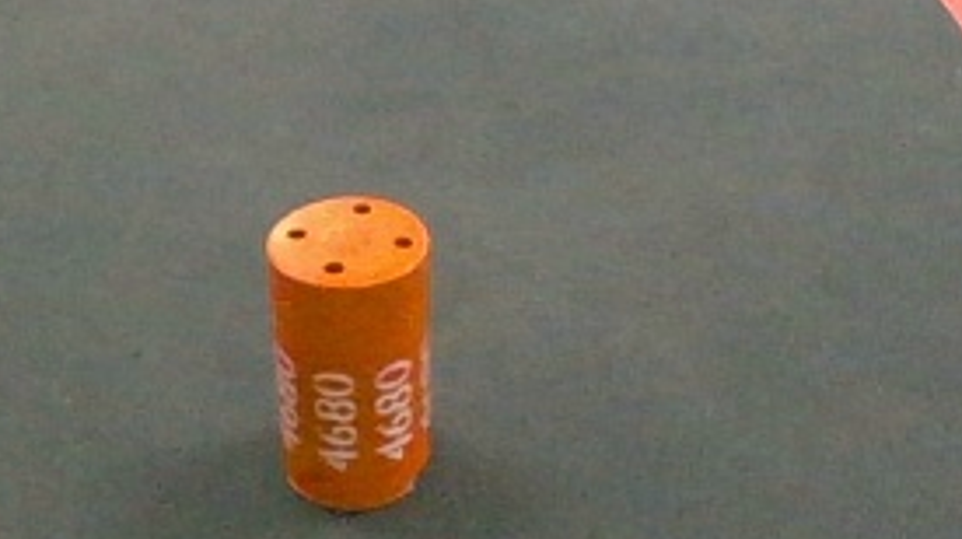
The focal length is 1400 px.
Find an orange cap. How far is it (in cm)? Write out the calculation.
Position in the image: (351, 355)
Endpoints: (348, 194), (348, 512)
Apparent span = 512 - 194 = 318 px
Real span ≈ 9.1 cm
Depth = focal length · real span / apparent span = 1400 · 9.1 / 318 = 40.1 cm
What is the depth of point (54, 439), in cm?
42.9
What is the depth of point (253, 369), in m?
0.46
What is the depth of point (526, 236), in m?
0.54
